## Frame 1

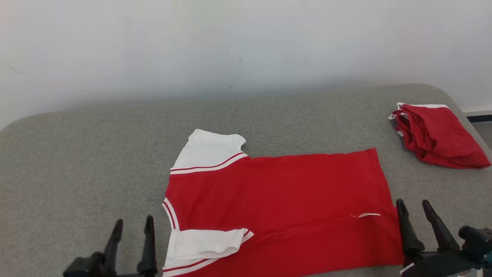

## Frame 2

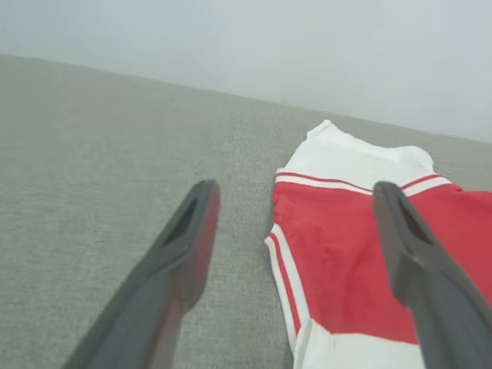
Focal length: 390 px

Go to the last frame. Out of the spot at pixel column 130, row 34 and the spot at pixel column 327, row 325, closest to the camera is the spot at pixel column 327, row 325.
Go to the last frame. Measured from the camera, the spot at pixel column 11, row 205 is 10 inches away.
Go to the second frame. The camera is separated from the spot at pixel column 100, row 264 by 9 inches.
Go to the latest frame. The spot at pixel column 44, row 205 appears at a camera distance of 10 inches.
